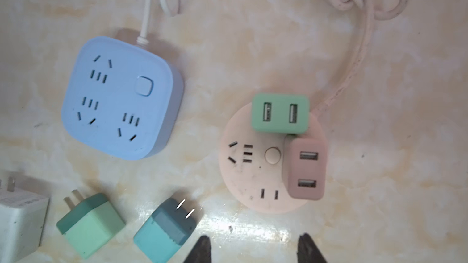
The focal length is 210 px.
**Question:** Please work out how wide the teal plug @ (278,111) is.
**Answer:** 1.0 inches.

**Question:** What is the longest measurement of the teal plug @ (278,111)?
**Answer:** 1.5 inches.

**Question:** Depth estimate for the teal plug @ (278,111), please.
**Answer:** 5.6 inches.

